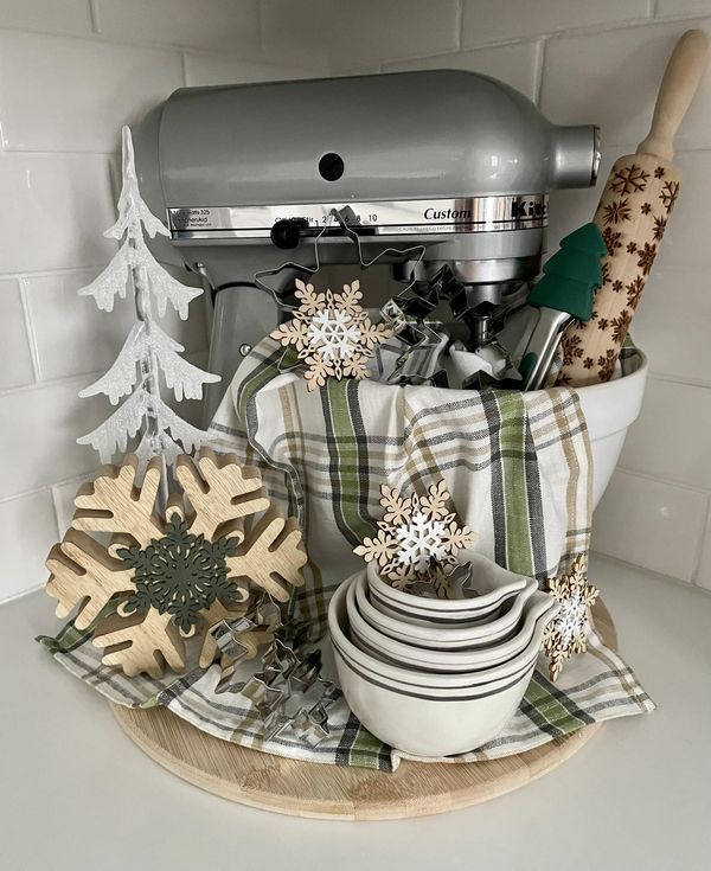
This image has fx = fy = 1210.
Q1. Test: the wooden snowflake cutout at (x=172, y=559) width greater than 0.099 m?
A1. Yep

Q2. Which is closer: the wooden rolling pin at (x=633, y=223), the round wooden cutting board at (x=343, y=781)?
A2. round wooden cutting board

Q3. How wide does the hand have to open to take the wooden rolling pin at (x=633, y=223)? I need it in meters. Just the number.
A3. 0.048

